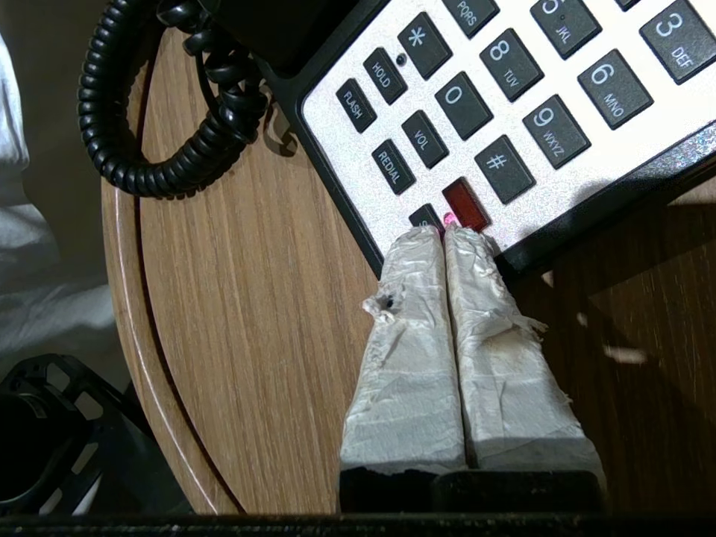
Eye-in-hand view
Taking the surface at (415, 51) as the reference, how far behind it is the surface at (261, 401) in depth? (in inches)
3.4 in
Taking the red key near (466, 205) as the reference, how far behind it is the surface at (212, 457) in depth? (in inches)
4.0 in
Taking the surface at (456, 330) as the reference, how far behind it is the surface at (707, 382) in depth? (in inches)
1.5 in
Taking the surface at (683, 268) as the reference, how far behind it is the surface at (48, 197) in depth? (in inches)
11.6 in
